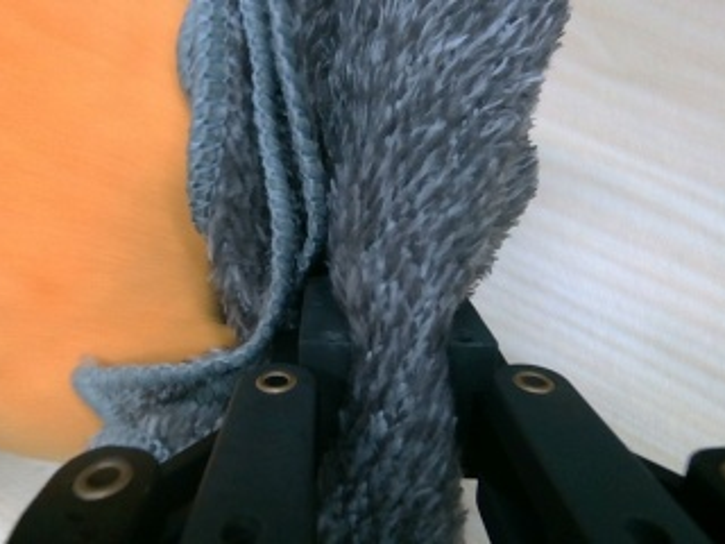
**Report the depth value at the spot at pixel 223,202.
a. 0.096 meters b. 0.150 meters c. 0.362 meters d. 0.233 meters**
a.

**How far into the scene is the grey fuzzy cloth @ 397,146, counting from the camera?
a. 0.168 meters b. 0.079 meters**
b.

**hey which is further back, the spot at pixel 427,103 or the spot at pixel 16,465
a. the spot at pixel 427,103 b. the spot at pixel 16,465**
b.

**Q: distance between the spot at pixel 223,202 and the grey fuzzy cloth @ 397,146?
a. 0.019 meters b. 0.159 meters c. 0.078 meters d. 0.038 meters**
d.

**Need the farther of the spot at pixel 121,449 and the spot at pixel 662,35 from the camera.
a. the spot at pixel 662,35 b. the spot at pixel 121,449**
a.

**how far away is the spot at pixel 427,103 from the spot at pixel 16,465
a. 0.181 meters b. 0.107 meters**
a.

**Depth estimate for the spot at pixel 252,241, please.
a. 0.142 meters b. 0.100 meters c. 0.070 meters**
b.

